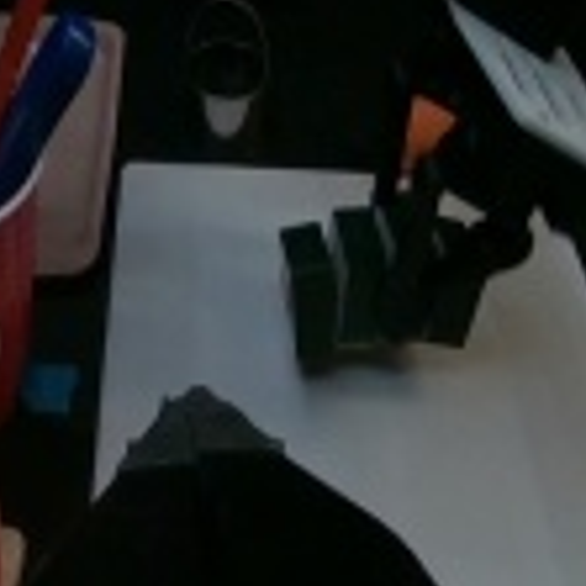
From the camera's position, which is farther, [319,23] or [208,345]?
[319,23]

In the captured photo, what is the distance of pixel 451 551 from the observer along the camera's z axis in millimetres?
331

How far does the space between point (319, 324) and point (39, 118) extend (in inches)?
5.56

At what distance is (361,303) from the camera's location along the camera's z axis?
0.36 metres

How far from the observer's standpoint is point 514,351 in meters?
0.40

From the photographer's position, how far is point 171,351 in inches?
14.97

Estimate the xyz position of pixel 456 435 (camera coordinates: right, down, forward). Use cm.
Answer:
(7.0, 4.7, 36.8)

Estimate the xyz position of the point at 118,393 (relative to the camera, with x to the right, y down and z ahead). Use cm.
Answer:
(-7.9, 3.4, 36.1)

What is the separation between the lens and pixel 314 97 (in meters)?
0.53

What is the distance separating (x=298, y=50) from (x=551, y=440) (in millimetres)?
283

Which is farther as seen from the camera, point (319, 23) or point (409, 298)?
point (319, 23)

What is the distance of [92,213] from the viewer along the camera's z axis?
1.405 feet

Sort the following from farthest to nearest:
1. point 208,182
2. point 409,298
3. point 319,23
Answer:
point 319,23 → point 208,182 → point 409,298

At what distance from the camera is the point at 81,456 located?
33.9cm

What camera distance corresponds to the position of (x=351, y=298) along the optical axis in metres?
0.35

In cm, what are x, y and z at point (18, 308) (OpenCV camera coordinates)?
(-10.8, 0.5, 31.1)

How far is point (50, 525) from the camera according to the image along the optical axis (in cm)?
31.6

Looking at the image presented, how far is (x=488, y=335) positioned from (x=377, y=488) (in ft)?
0.32

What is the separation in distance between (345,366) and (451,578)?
92 millimetres

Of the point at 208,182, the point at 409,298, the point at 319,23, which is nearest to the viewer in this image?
the point at 409,298

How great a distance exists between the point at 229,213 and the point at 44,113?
0.18 m

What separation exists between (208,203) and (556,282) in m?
0.18
